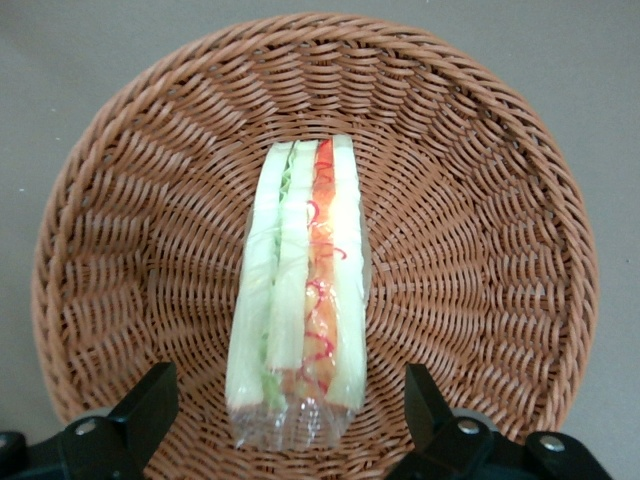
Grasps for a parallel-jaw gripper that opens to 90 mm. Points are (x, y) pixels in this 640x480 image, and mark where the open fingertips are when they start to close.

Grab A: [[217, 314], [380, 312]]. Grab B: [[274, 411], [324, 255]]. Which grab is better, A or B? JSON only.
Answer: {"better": "A", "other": "too_narrow"}

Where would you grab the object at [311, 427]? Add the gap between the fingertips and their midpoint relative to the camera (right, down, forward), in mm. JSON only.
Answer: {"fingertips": [[209, 313], [389, 308]], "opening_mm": 73, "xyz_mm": [-9, 27, 158]}

